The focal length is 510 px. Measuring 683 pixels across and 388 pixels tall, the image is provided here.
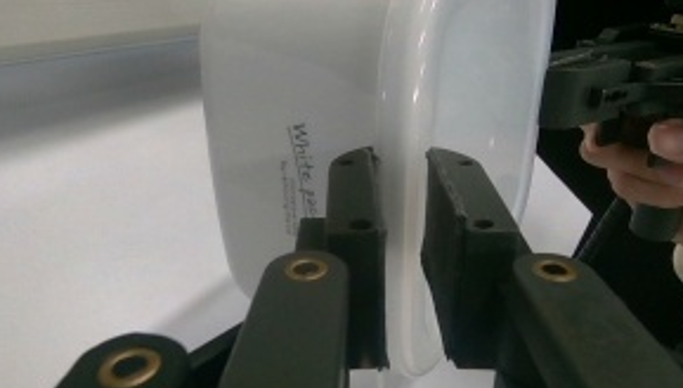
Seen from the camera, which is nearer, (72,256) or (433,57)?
(433,57)

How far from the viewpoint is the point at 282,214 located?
165 mm

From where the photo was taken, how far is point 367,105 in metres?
0.126

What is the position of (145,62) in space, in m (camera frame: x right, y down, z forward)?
(-0.118, -0.079, 0.317)

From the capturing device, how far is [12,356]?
193mm

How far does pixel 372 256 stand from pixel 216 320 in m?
0.180

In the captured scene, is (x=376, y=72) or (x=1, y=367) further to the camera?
(x=1, y=367)

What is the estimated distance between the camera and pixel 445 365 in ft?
0.999

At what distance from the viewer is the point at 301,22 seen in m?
0.136

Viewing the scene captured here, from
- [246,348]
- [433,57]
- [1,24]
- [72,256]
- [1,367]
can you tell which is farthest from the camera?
[1,24]

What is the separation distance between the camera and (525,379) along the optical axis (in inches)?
2.88

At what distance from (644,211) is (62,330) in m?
0.284

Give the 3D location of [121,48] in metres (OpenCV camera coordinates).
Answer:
(-0.129, -0.085, 0.309)

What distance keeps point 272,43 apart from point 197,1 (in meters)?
0.242

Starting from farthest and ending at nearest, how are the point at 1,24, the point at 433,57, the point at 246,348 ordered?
the point at 1,24 > the point at 433,57 > the point at 246,348

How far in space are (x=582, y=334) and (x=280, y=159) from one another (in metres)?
0.112

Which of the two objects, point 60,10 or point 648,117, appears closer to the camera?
point 648,117

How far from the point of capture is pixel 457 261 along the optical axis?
82 millimetres

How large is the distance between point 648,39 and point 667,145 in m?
0.066

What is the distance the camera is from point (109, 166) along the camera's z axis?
26.2cm

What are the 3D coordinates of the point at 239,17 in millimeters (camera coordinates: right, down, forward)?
(-29, -51, 152)

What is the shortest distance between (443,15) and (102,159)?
0.204m

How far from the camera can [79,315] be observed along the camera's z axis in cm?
21.3
